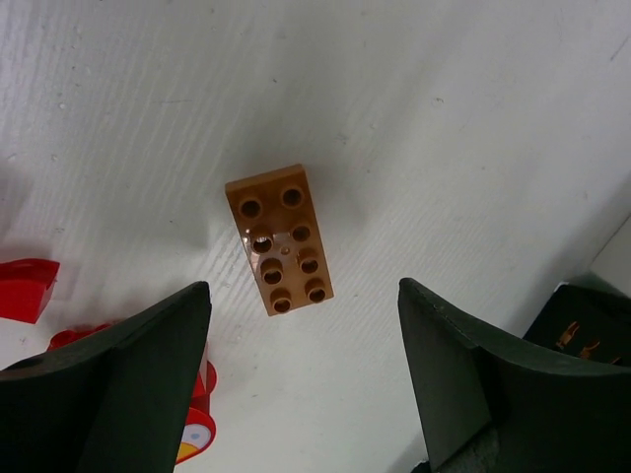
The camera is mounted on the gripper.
Direction to move the gripper sideways, away from the small orange-brown studded plastic brick at 278,239: right.
To come in line with the gripper, the red plastic brick at 25,290 has to travel across the image to the right.
